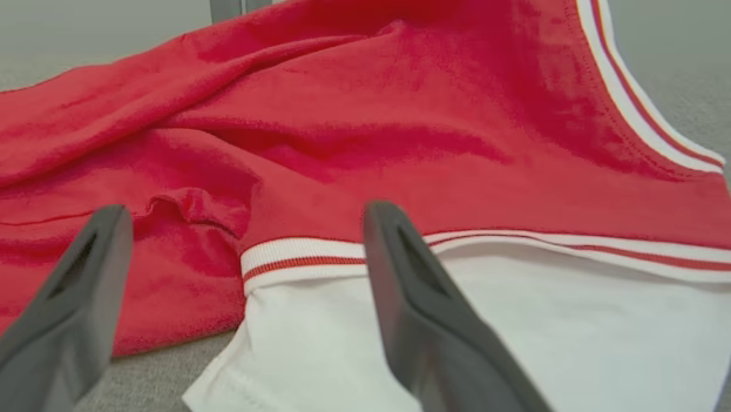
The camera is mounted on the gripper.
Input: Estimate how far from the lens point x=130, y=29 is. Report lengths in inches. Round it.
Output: 26 in
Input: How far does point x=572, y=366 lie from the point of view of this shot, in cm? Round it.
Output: 19 cm
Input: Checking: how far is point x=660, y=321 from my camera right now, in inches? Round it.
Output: 8 in
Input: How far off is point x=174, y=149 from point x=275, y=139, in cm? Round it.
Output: 5 cm
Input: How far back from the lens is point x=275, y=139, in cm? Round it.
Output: 27 cm
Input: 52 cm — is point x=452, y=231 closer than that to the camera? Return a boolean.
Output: true
